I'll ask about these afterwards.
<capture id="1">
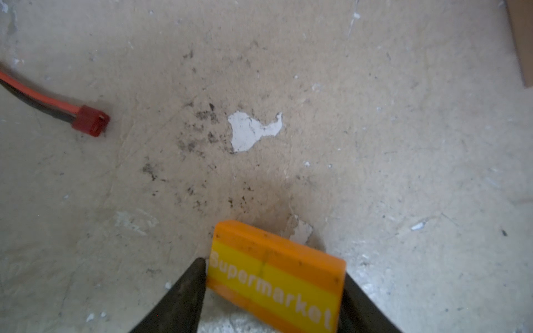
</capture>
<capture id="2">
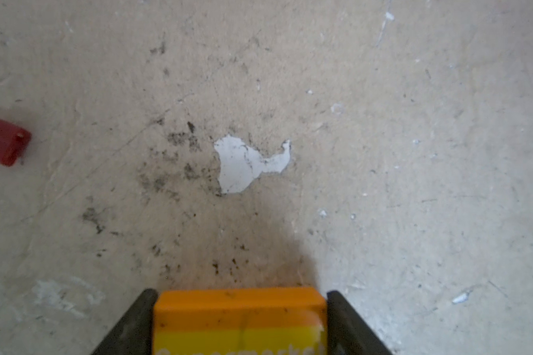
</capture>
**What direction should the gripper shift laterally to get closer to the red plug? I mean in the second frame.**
left

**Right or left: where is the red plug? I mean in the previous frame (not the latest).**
left

